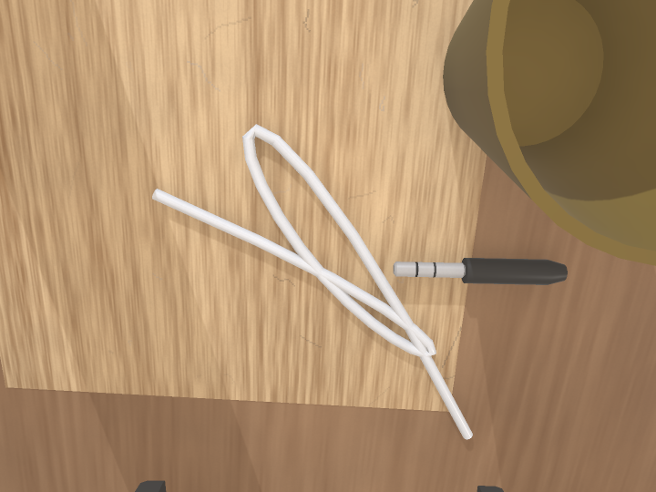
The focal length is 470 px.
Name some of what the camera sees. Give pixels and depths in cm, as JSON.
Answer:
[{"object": "cup", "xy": [566, 110], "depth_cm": 18.2}, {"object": "plug", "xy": [488, 271], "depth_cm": 19.5}]

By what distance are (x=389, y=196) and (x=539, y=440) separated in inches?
5.70

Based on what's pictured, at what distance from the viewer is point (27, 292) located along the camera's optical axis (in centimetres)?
21.4

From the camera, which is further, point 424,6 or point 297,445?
point 297,445

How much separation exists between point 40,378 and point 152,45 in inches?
6.49

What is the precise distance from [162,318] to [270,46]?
0.128 metres

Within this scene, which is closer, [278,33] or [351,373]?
[278,33]

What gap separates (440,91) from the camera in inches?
7.28

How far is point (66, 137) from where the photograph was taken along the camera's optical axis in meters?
0.193

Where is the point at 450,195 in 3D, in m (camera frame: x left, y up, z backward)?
(-0.051, 0.021, -0.197)

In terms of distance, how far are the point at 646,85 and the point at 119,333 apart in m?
0.232

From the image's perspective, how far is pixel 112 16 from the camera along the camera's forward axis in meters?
0.180

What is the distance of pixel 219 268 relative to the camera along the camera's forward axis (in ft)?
0.684

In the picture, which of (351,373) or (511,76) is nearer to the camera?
(511,76)

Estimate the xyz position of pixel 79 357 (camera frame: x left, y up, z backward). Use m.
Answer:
(0.118, -0.053, -0.223)

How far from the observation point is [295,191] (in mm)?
198

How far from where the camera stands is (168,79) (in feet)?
0.610

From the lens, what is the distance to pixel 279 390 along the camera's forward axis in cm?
22.6
